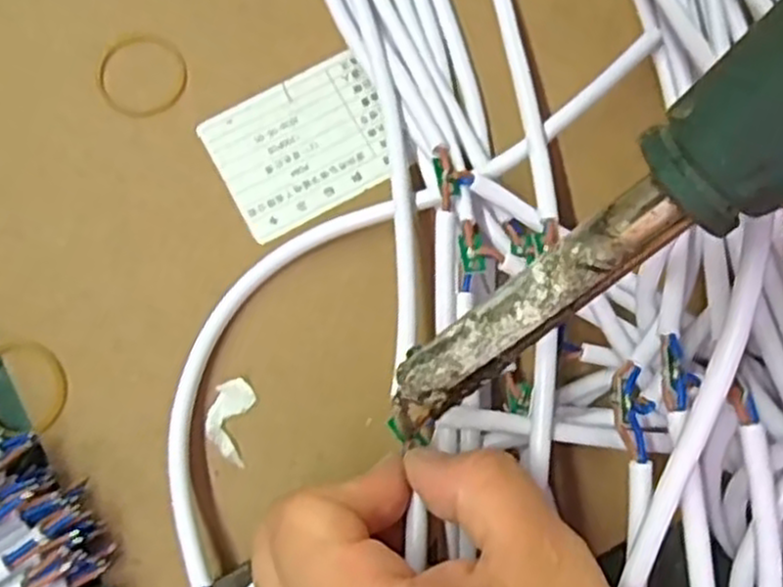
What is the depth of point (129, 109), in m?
0.27
